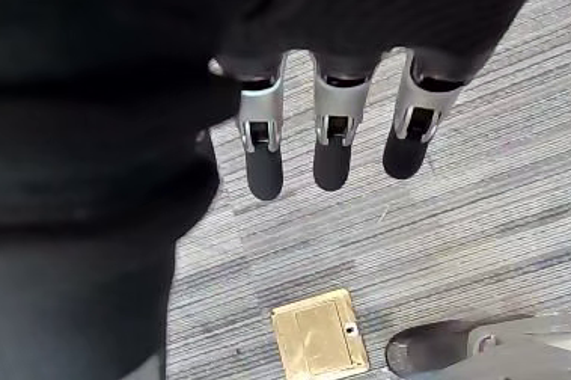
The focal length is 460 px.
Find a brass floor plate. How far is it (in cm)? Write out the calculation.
Location: (318, 332)
Edges: (280, 351), (358, 328)
Size in pixels = sqrt((358 - 280)^2 + (351 - 328)^2) = 81 px
Physical size ≈ 11.3 cm
Distance = focal length * physical size / size in pixels = 460 * 11.3 / 81 = 64.2 cm
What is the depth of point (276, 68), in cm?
13.1
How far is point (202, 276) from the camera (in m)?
0.668
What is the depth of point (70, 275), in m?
0.053
